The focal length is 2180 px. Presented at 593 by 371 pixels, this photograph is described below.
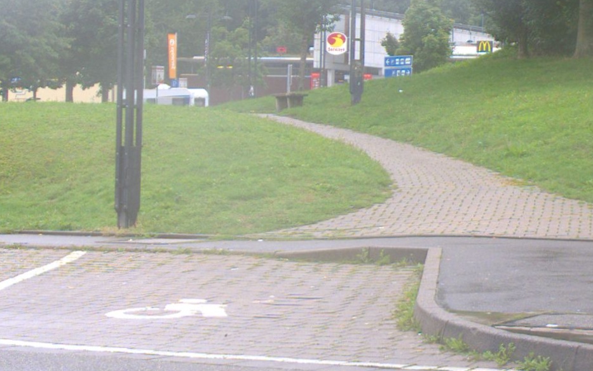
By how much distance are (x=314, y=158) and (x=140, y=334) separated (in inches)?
503

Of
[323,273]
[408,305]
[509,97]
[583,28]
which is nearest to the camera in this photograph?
[408,305]

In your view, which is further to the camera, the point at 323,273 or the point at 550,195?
the point at 550,195

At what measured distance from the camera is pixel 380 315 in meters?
15.3

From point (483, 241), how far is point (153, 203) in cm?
463

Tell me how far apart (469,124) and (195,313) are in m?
21.4

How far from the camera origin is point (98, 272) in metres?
18.9

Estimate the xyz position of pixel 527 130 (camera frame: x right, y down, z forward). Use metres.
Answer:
(3.56, -0.85, 33.62)

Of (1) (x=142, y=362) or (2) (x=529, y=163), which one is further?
(2) (x=529, y=163)

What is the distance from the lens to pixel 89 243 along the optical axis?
21.1m

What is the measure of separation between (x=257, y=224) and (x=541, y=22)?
31544 millimetres

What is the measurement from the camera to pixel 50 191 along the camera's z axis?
26.8 metres

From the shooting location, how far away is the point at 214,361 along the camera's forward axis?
42.9ft

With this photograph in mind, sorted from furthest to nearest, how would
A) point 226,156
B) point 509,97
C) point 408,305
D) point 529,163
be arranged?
point 509,97
point 529,163
point 226,156
point 408,305

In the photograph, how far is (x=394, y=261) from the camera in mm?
19013

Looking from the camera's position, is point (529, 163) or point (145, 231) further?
point (529, 163)

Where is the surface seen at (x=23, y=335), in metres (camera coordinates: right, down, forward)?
(-1.81, 0.99, 14.49)

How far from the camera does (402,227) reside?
73.2 feet

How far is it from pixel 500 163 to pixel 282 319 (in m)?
15.4

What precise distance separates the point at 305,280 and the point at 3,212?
8.22 meters

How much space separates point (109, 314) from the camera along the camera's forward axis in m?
15.9

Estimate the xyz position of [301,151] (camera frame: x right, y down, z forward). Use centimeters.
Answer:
(7, -42, 2762)

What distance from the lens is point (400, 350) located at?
43.6 ft
